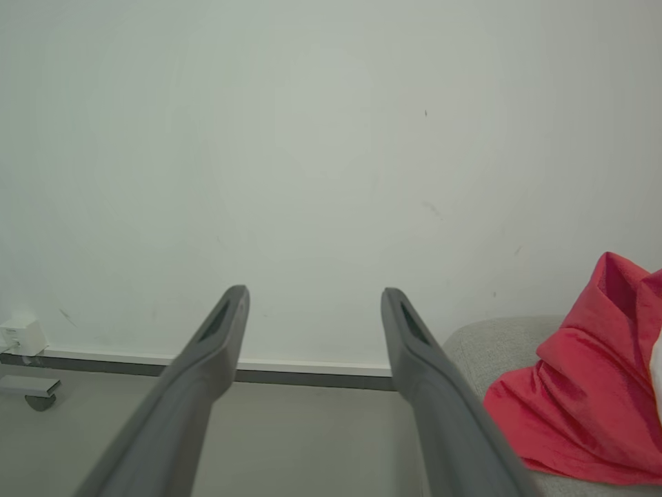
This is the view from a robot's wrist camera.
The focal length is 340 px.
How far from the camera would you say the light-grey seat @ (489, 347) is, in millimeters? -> Roughly 392 mm.
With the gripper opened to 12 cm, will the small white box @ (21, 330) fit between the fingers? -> yes
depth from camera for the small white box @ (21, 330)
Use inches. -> 33.4 in from the camera.
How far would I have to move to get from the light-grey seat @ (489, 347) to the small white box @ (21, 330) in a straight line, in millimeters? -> They're about 1082 mm apart.
